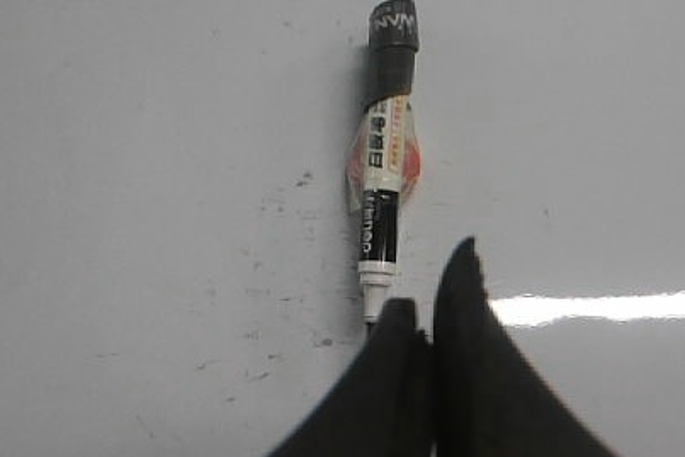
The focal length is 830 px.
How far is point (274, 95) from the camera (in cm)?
35.4
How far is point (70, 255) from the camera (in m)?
0.336
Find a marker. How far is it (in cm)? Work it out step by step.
Location: (388, 152)
Edges: (350, 163), (418, 163)
Size in pixels = 418 - 350 = 68 px
Physical size ~ 2.7 cm
Distance from the camera = focal length * physical size / size in pixels = 830 * 2.7 / 68 = 33.0 cm
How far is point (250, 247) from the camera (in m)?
0.339
